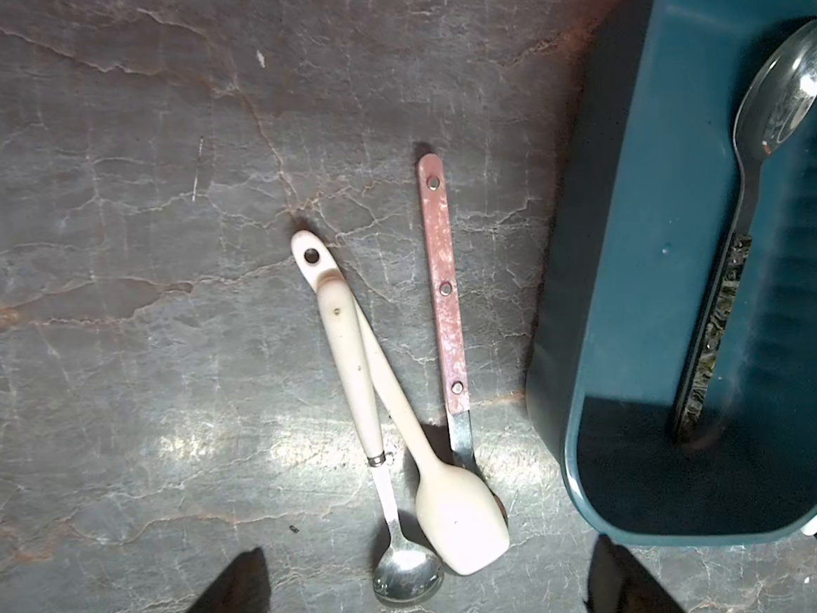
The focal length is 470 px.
depth to the cream spoon @ <459, 518> = 23 centimeters
camera-to-pink-handled spoon @ <441, 281> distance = 22 centimeters
